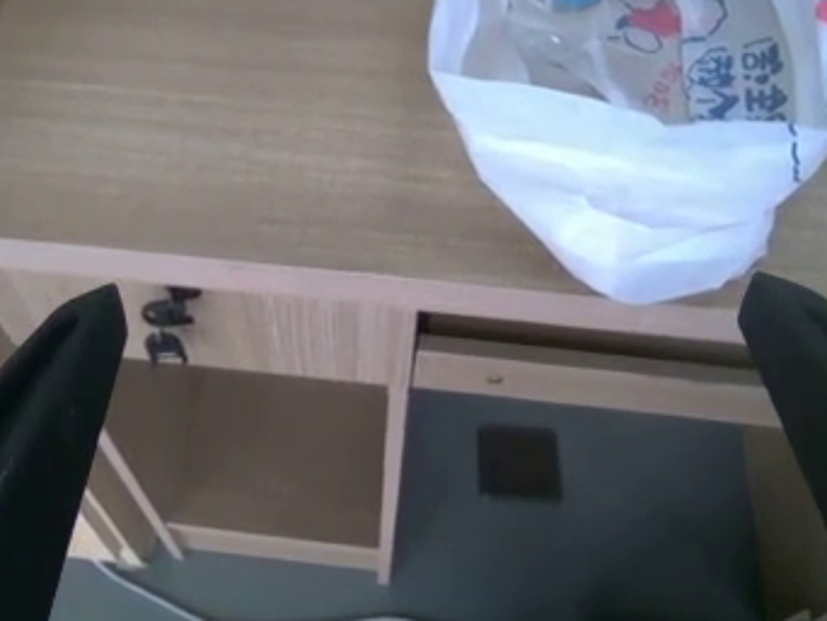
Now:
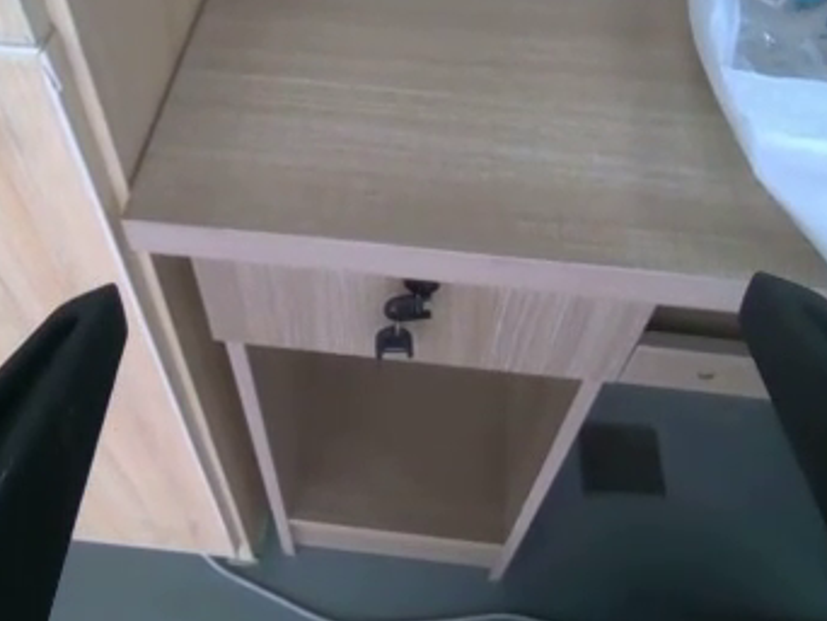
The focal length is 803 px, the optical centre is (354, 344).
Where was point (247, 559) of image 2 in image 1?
[134, 563]
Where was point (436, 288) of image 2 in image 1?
[198, 294]
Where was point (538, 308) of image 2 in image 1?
[305, 312]
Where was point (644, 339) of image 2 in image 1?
[421, 344]
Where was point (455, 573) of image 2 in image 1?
[344, 578]
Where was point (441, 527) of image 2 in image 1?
[318, 532]
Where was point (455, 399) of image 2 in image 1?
[343, 403]
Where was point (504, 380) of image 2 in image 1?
hidden
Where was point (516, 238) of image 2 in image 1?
[256, 242]
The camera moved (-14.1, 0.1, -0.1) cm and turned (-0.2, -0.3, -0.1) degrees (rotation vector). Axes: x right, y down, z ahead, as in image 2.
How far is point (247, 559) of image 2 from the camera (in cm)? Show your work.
In image 1: (134, 563)
Lens distortion: small
Corrected for the turn = (134, 563) rotated by (0.2, 0.3, 0.1) degrees = (138, 559)
Parallax in x = 138 − 247 = -109 px
Pixels from centre = 138 − 354 = -216 px
Depth = (focal length × move right − pixels from centre × move ahead) / parallax = (803 × (-14.1) − (-216) × (-0.1)) / (-109) = (-11322.3 − 21.6) / (-109) = -11343.9 / (-109) = 104.1 cm
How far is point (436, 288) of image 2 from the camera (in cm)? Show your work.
In image 1: (198, 294)
Lens distortion: small
Corrected for the turn = (198, 294) rotated by (0.2, 0.3, 0.1) degrees = (202, 291)
Parallax in x = 202 − 436 = -234 px
Pixels from centre = 202 − 354 = -152 px
Depth = (focal length × move right − pixels from centre × move ahead) / parallax = (803 × (-14.1) − (-152) × (-0.1)) / (-234) = (-11322.3 − 15.2) / (-234) = -11337.5 / (-234) = 48.5 cm
